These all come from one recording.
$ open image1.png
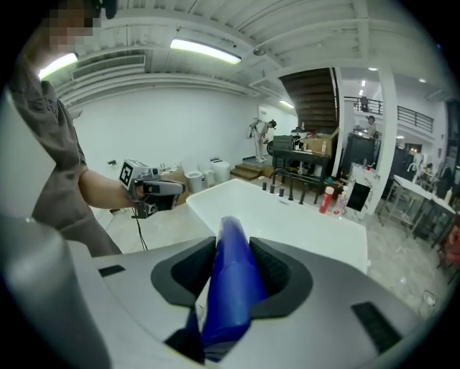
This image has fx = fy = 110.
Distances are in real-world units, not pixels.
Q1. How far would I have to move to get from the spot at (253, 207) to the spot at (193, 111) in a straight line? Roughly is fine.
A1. ~2.6 m.

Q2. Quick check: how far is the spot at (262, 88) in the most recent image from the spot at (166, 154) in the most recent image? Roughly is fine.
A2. ~3.2 m.

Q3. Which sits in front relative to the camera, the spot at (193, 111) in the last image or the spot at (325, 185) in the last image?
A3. The spot at (325, 185) in the last image.

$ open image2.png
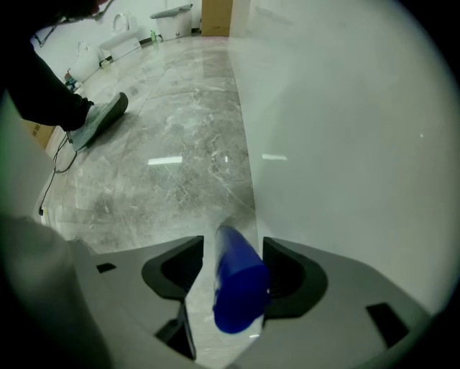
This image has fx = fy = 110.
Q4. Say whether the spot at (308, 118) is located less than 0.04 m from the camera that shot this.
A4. Nope.

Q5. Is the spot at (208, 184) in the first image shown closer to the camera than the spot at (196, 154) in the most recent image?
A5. Nope.

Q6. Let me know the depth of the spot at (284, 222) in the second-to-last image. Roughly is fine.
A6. ~1.0 m.

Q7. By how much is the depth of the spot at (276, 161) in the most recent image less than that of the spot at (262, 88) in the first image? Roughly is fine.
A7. 2.3 m.

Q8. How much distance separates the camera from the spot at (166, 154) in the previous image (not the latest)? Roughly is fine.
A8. ~2.2 m.

